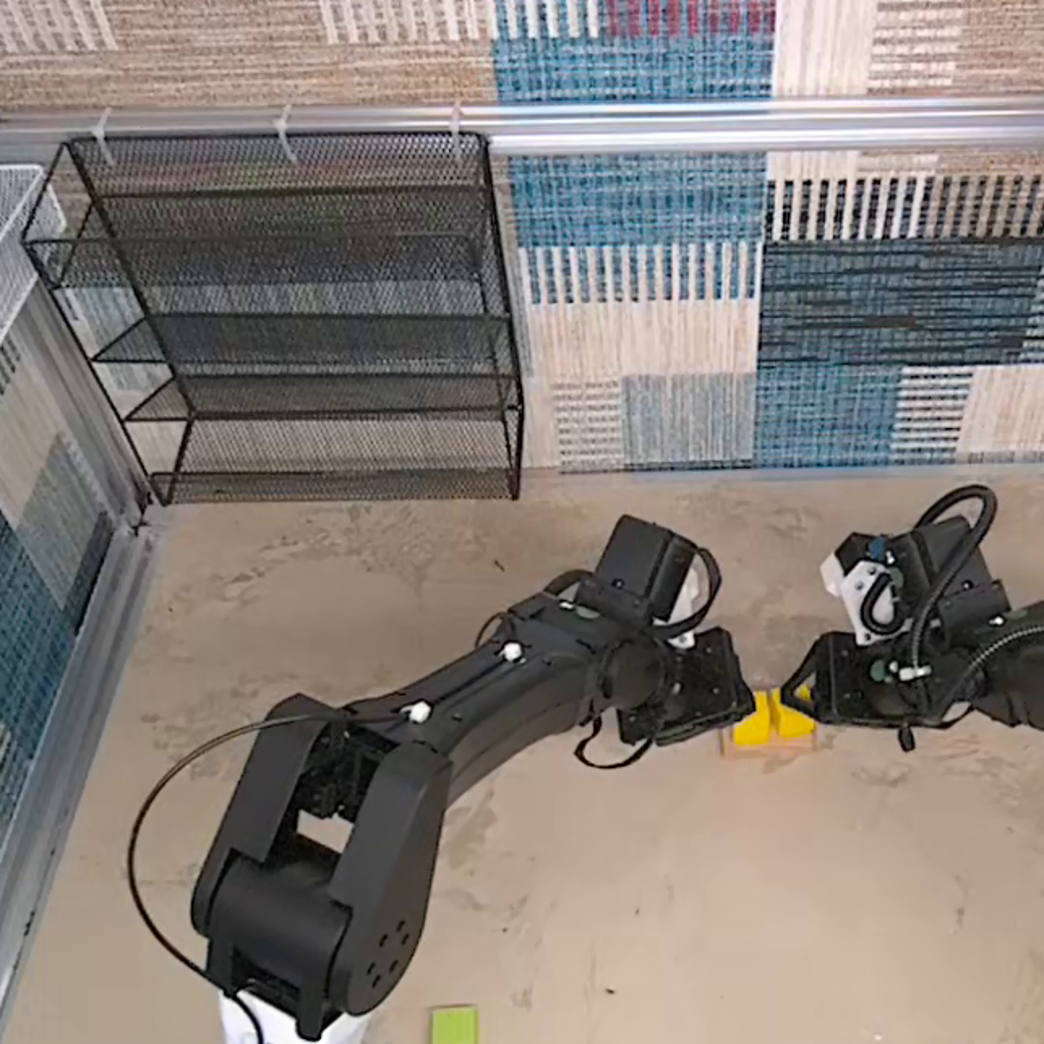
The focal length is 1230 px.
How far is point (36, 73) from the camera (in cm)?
93.1
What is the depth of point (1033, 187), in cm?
104.0
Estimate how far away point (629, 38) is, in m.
0.922
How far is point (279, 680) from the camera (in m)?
1.089
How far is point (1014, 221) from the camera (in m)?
1.061
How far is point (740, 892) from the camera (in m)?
0.951
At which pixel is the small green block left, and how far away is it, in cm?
(454, 1030), 87.3 cm
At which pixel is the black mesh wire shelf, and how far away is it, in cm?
(265, 316), 112.2 cm
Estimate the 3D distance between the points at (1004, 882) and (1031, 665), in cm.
29.8
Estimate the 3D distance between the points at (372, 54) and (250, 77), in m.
0.096
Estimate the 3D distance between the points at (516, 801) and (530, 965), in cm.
14.0
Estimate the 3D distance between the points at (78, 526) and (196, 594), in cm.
15.6
